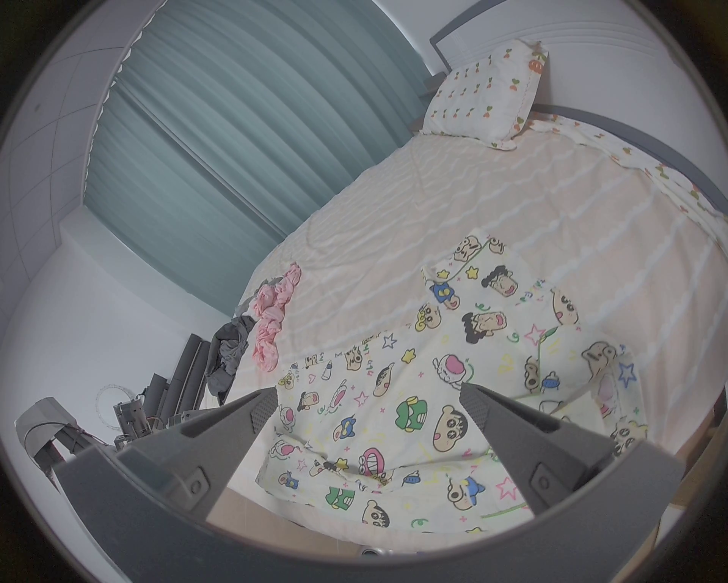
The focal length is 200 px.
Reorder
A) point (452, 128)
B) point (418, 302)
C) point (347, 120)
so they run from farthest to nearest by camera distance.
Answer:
point (347, 120) > point (452, 128) > point (418, 302)

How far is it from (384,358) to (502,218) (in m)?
0.328

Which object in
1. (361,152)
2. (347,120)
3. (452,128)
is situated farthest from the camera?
(361,152)

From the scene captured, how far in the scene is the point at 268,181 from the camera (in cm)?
130.8

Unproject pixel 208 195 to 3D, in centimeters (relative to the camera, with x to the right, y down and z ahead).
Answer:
(-132.4, -81.9, 129.4)

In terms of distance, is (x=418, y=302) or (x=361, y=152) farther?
(x=361, y=152)

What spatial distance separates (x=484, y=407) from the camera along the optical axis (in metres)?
0.069

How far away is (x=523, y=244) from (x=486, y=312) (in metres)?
0.134

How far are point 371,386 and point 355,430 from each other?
0.235ft

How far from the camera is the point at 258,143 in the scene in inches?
43.24

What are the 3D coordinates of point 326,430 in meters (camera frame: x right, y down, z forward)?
(-0.063, 0.231, 0.283)

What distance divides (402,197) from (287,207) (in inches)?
47.90

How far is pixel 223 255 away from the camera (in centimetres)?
172.5

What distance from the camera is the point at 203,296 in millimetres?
2094

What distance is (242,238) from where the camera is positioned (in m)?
1.621

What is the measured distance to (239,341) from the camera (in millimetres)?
788

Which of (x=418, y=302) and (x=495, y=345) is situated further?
(x=418, y=302)

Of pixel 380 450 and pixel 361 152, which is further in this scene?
pixel 361 152

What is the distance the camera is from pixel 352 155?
48.98 inches

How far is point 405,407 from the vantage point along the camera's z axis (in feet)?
0.788

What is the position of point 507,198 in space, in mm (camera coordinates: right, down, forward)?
(286, -186, 315)

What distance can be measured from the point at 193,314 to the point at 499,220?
2994 millimetres

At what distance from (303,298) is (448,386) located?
518 millimetres
